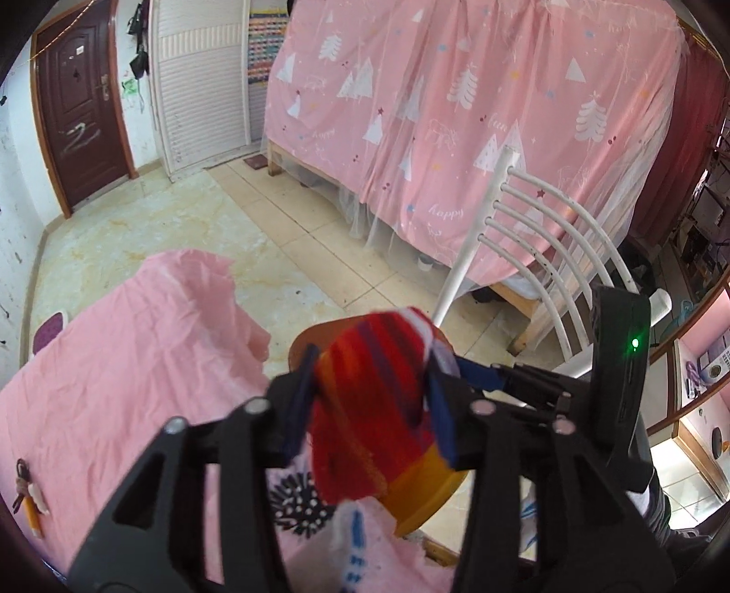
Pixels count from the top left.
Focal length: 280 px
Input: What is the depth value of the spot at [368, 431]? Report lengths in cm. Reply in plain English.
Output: That's 10.6 centimetres.
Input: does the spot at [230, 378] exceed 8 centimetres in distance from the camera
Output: Yes.
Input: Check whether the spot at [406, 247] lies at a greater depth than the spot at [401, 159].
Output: Yes.
